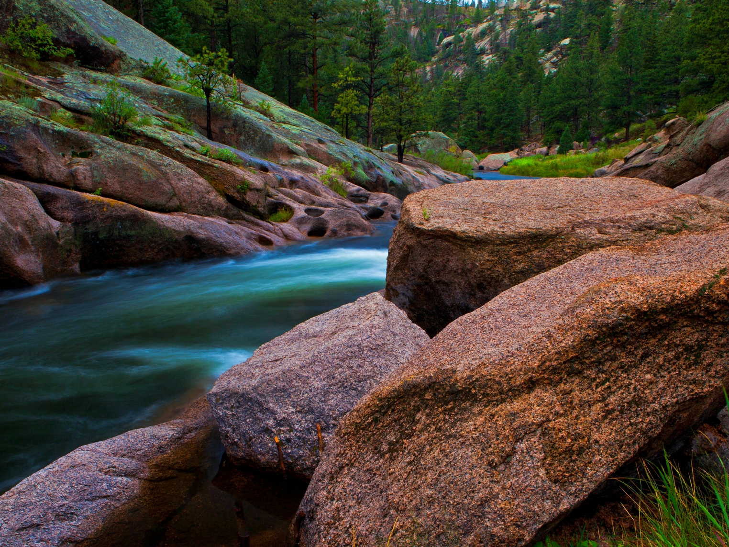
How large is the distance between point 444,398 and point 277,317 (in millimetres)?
6268

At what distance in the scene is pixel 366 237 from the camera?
1582 centimetres

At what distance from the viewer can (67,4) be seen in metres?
17.4

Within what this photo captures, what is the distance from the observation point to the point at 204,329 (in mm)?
7694

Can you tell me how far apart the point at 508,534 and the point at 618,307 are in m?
1.08

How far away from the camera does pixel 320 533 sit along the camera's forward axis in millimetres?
2359

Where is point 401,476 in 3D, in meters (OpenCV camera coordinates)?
(0.18, 0.97, 2.20)

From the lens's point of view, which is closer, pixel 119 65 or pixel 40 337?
pixel 40 337

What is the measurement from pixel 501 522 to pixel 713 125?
47.1ft

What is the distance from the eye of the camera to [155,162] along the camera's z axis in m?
11.8

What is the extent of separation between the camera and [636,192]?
16.6 feet

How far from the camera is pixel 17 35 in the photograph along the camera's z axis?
15164 millimetres

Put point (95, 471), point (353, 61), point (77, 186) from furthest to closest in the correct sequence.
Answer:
point (353, 61), point (77, 186), point (95, 471)

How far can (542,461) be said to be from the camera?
1.93 meters

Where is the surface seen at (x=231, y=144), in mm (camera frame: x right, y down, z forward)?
(-5297, -5143, 18553)

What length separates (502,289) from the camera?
447cm

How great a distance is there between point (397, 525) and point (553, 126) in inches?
3256

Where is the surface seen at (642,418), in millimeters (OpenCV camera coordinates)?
(1192, 620, 1977)

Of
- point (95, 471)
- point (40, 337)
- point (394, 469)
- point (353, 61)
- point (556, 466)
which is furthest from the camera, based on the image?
point (353, 61)

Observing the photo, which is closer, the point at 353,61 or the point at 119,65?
the point at 119,65

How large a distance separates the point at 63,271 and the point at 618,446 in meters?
10.5

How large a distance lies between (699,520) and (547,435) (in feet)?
2.26

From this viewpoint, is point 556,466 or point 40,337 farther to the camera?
point 40,337
